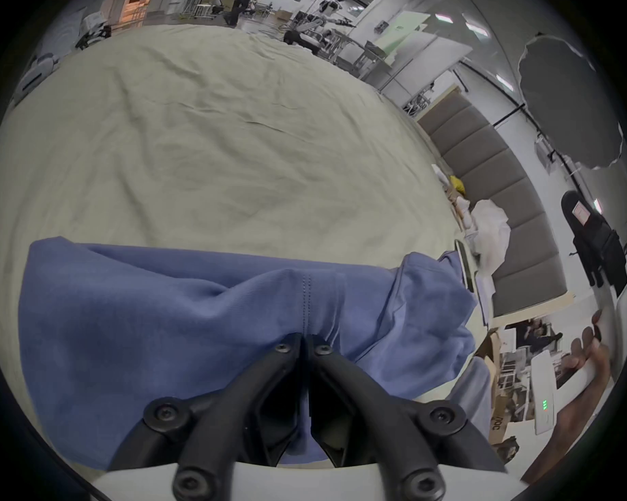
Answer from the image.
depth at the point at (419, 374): 138 mm
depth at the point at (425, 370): 140 mm
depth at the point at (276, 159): 168 mm
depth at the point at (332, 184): 198 mm
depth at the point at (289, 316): 107 mm
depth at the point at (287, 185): 164 mm
